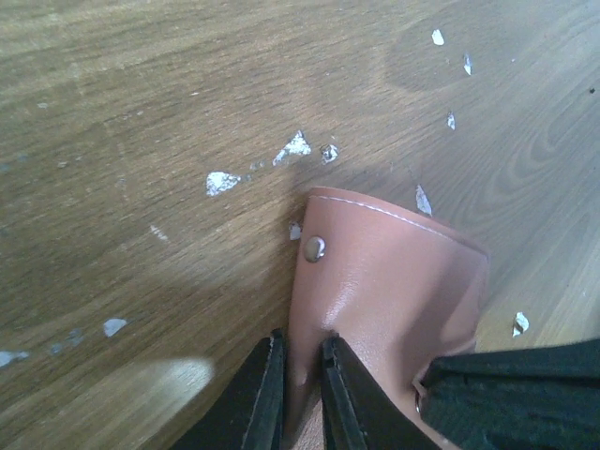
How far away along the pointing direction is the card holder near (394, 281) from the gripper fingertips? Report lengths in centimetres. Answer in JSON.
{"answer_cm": 1.3}
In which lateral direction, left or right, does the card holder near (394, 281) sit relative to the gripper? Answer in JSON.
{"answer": "right"}
